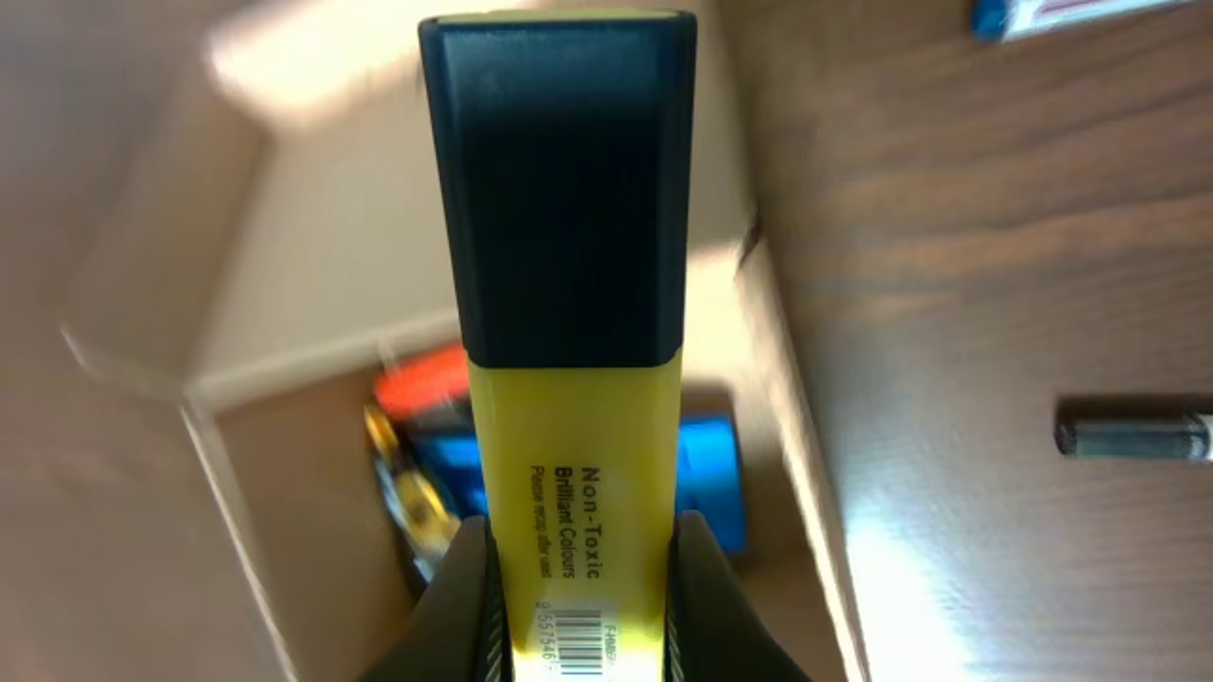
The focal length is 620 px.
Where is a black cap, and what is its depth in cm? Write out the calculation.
Pixel: (561, 95)
Endpoints: (442, 191), (686, 189)
Apparent size = sqrt((686 - 442)^2 + (191 - 189)^2) = 244 px
Actual size: about 2.4 cm
Depth = focal length * actual size / apparent size = 620 * 2.4 / 244 = 6.1 cm
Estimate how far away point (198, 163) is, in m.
0.310
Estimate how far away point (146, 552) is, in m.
0.379
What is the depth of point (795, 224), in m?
0.234
